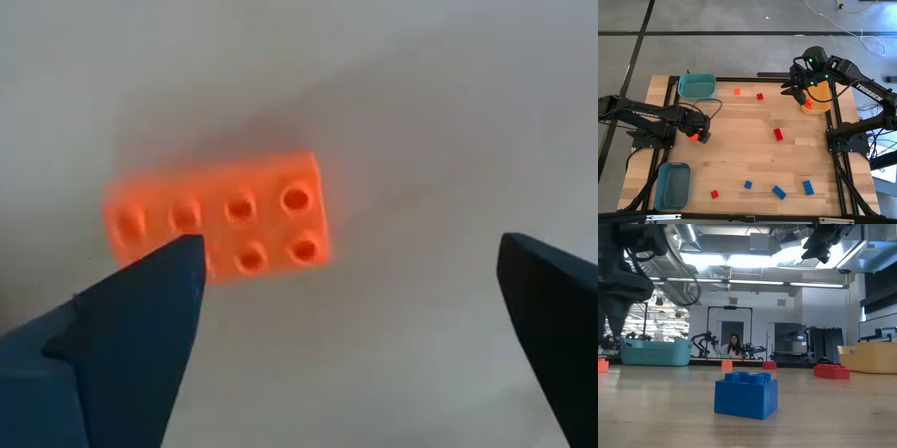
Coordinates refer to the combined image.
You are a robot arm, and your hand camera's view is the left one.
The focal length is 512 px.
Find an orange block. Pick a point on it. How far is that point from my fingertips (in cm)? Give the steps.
Where the fingertips would meet: pixel (344, 259), depth: about 11.0 cm
Orange block: pixel (222, 215), depth: about 15.2 cm
Forward = object depth - fingertip depth = 15.2 - 11.0 = 4.2 cm
Right of the fingertips: about -3.2 cm
Down from the fingertips: about -0.5 cm
Distance = sqrt(forward^2 + right^2 + down^2) = sqrt(4.2^2 + (-3.2)^2 + (-0.5)^2) = 5.3 cm
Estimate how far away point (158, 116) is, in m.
0.161
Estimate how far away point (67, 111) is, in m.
0.158
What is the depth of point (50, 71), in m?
0.154
